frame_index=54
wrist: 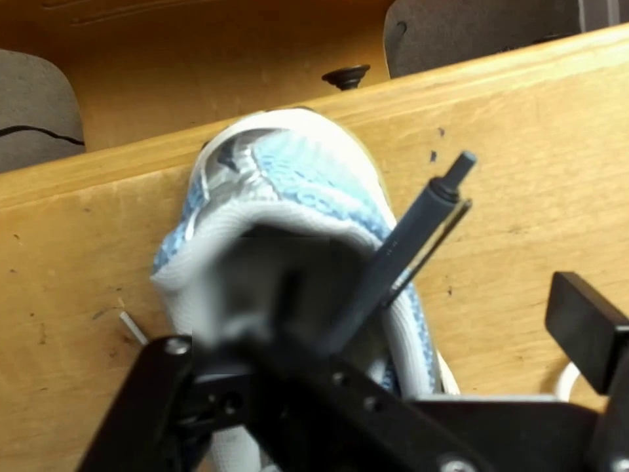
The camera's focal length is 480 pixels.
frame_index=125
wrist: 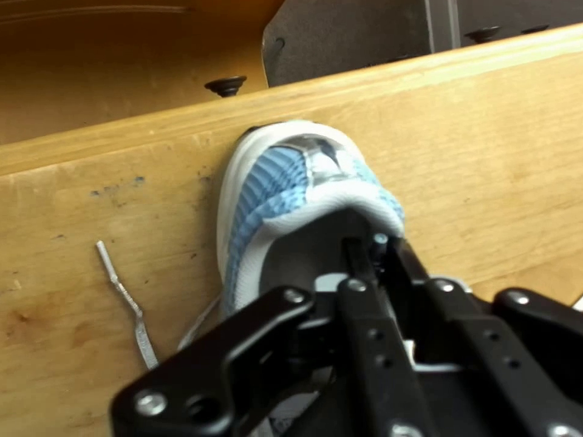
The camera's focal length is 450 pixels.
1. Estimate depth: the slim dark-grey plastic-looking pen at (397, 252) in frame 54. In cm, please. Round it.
14 centimetres
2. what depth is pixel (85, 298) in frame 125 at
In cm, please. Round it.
25 centimetres
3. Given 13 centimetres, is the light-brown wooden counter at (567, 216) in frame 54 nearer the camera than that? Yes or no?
No
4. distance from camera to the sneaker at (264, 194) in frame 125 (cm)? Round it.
17 centimetres
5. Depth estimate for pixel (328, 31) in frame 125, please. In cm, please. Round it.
102 centimetres
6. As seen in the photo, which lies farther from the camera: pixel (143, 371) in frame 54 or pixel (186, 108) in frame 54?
Pixel (186, 108) in frame 54
